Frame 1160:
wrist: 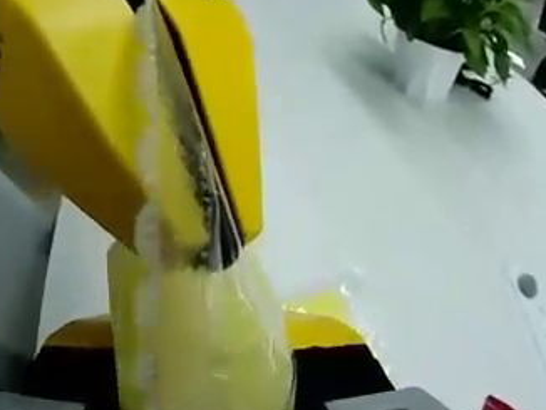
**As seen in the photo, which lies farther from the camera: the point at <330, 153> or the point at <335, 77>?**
the point at <335, 77>

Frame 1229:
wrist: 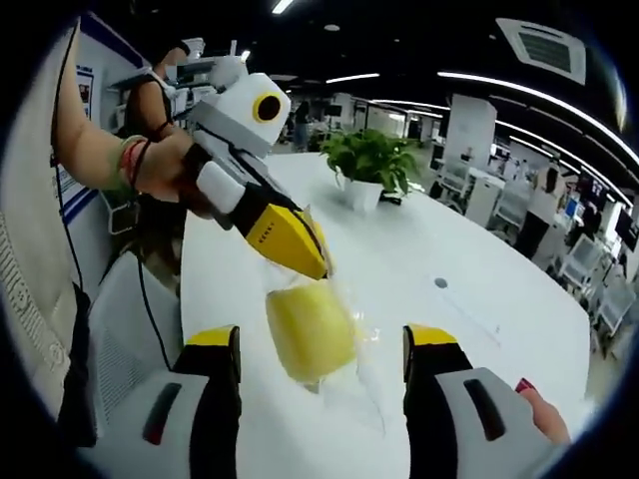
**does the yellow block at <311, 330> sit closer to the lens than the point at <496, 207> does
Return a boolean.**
true

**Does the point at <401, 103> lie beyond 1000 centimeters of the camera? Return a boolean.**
false

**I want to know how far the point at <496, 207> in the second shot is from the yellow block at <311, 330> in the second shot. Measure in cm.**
~317.0 centimeters

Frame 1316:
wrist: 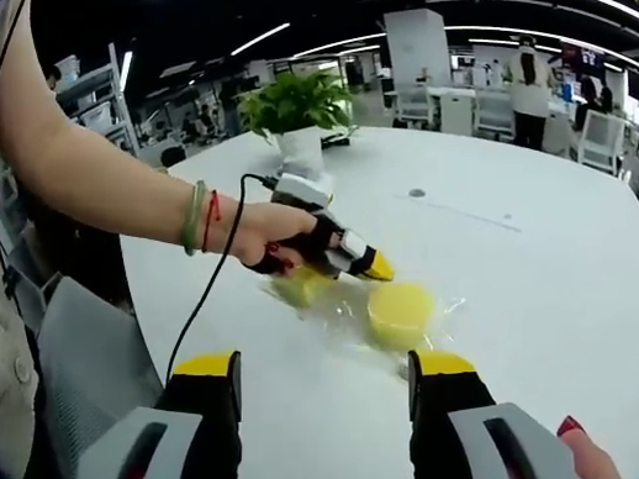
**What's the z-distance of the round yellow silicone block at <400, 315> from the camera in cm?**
~26.3 centimeters

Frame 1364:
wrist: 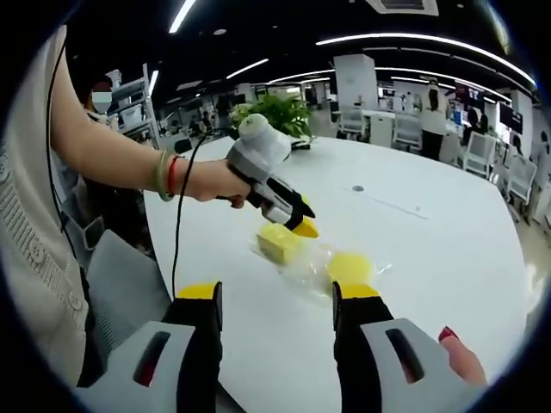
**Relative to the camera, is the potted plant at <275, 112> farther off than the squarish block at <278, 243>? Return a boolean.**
true

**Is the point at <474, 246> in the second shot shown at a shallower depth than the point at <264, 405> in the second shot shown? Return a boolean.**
false

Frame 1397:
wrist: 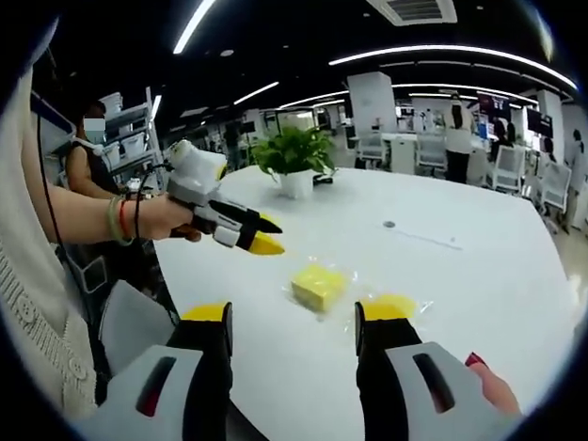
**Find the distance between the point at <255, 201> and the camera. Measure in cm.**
~97.5 centimeters

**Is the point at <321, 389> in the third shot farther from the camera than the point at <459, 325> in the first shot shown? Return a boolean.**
false

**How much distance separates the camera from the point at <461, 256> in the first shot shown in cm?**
~42.2 centimeters

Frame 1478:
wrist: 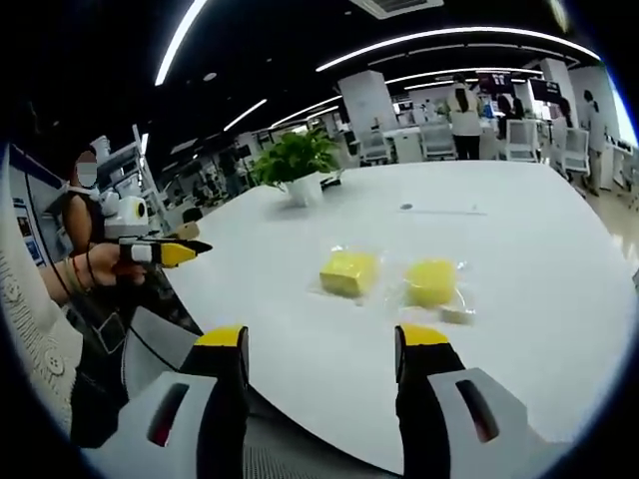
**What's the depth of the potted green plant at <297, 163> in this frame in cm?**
~79.2 centimeters

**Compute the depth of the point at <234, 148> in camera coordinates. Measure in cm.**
~526.1 centimeters

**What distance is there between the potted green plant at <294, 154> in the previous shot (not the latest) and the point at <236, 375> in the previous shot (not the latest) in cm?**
~71.9 centimeters

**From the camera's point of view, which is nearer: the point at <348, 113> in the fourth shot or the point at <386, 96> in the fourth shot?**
the point at <348, 113> in the fourth shot

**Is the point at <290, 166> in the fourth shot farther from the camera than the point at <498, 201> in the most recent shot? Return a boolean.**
true

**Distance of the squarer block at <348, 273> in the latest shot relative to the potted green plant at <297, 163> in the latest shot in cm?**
~57.1 centimeters

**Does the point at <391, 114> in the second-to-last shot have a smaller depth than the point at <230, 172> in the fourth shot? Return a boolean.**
false

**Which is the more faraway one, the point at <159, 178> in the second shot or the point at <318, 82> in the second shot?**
the point at <318, 82> in the second shot

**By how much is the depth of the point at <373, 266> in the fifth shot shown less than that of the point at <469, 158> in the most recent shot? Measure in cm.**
174.9 centimeters

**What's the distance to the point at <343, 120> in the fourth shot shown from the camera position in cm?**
~311.2 centimeters

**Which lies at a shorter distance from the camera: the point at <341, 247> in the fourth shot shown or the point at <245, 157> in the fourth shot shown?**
the point at <245, 157> in the fourth shot shown

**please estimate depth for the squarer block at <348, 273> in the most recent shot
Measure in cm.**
~36.5 centimeters

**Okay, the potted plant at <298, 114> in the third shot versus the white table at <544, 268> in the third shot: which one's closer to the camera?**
the white table

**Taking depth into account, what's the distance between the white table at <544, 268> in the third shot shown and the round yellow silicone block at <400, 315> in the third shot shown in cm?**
~26.8 centimeters

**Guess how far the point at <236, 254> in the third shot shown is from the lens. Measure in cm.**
~25.4 centimeters

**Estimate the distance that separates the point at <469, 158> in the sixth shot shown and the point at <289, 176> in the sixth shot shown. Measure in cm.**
~262.0 centimeters

